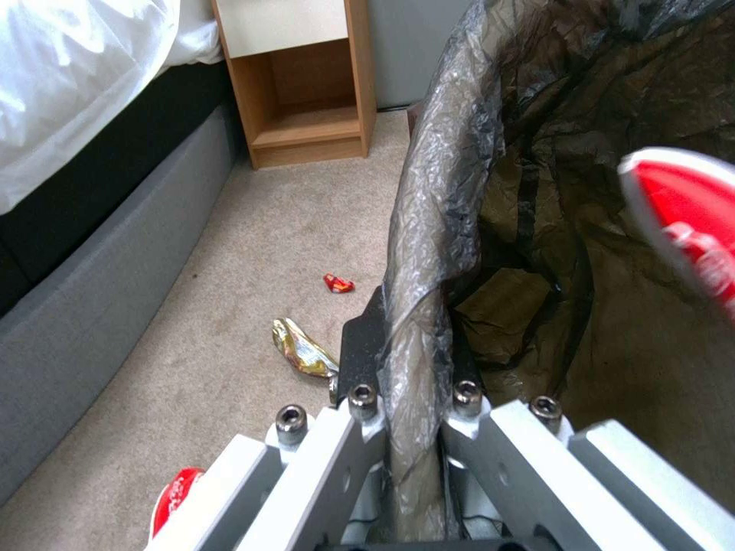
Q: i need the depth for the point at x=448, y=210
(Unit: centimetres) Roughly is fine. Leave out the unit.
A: 12
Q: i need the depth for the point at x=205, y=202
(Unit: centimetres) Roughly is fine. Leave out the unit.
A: 89
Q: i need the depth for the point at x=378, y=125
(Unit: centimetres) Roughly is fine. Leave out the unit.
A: 118
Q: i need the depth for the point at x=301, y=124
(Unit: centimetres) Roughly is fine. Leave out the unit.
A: 114
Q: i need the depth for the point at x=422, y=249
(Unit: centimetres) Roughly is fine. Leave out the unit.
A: 11
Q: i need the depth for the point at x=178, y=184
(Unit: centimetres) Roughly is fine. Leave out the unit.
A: 76
